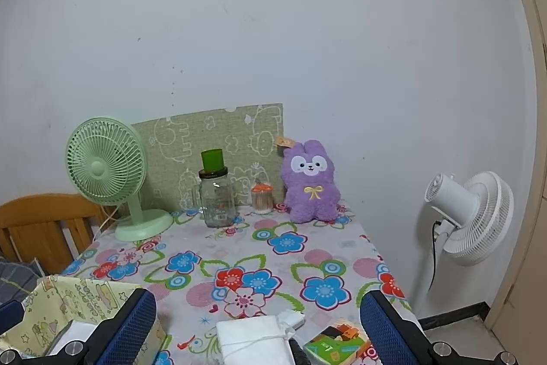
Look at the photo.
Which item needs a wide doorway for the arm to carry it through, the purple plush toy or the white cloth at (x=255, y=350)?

the purple plush toy

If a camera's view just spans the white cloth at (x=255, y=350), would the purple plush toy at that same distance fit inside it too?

no

